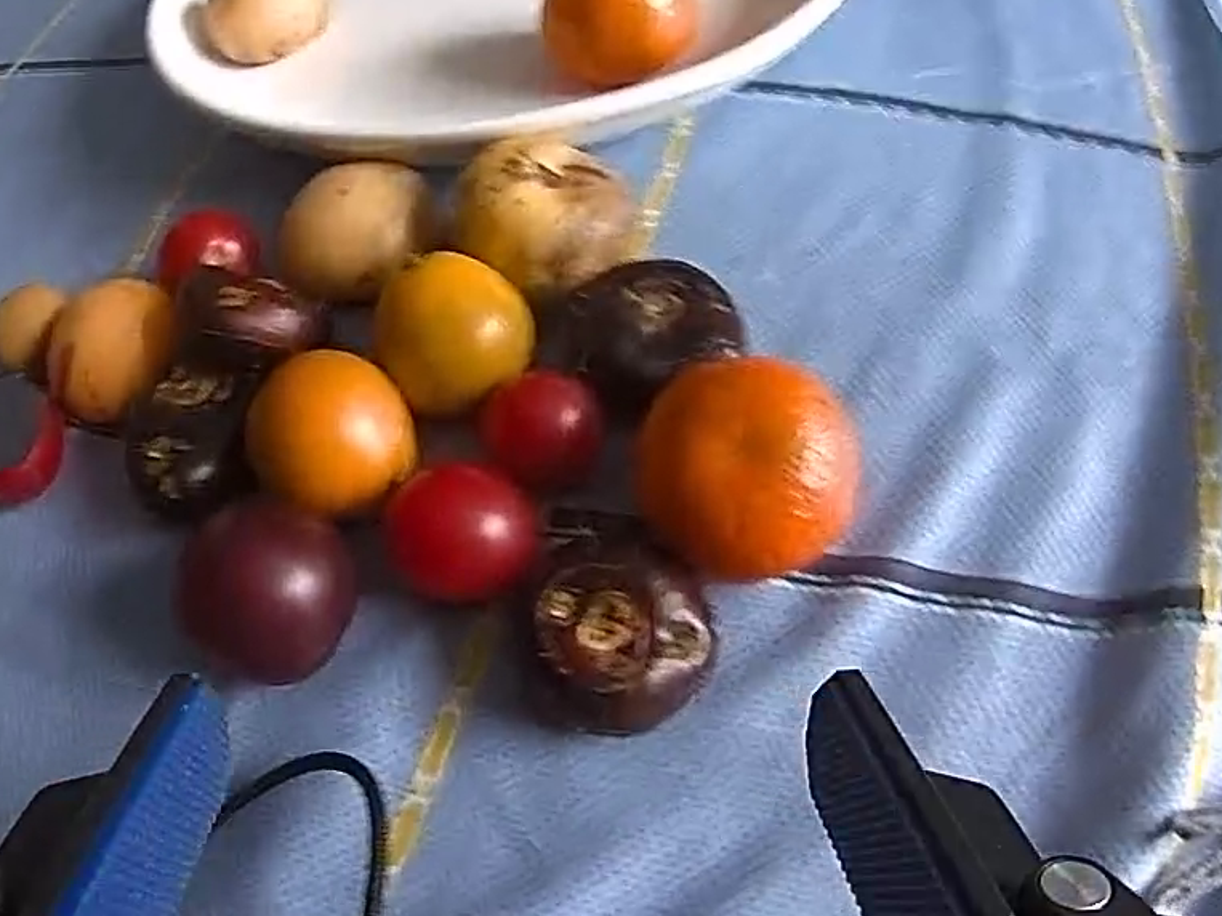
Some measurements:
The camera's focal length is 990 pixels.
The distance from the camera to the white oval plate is 12.4 in.
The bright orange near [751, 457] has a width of 1.7 in.
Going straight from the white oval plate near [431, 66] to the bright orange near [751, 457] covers 7.8 in.
